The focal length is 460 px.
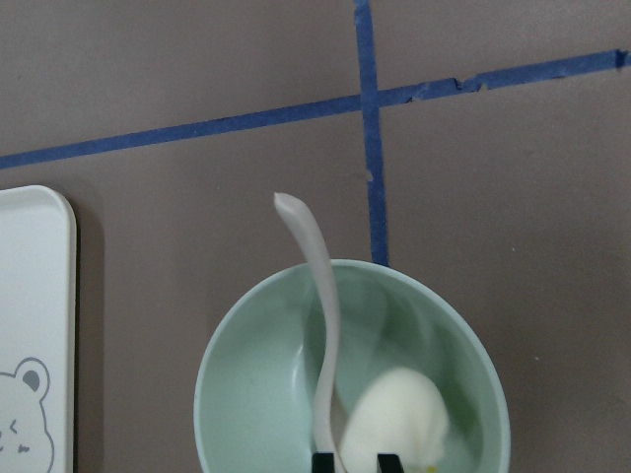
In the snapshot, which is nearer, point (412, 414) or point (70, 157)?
point (412, 414)

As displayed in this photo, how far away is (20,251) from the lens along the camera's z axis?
32.2cm

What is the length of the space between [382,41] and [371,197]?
0.091 meters

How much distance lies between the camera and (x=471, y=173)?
0.240 metres

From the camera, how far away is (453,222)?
24.0 centimetres

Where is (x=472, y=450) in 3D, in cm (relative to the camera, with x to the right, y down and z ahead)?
(7.2, 9.9, 20.9)

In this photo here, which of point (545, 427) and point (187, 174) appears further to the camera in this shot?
point (187, 174)

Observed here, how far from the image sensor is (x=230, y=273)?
10.80 inches

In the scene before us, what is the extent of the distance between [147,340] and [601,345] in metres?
0.252

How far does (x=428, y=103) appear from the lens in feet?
0.822

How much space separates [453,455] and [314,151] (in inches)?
6.88

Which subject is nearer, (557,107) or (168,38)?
(557,107)

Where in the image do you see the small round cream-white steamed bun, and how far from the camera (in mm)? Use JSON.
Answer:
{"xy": [399, 420], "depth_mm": 214}

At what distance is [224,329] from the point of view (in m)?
0.213

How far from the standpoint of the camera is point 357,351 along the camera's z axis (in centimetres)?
23.9

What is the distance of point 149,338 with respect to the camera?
28.6 cm

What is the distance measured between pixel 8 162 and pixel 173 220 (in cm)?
15.2

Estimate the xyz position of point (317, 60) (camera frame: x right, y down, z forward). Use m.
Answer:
(0.001, -0.104, 0.272)

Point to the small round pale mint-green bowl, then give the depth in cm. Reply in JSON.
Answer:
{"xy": [245, 374], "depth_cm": 23.0}

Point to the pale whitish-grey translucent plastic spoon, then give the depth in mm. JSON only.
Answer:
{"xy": [328, 324], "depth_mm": 232}
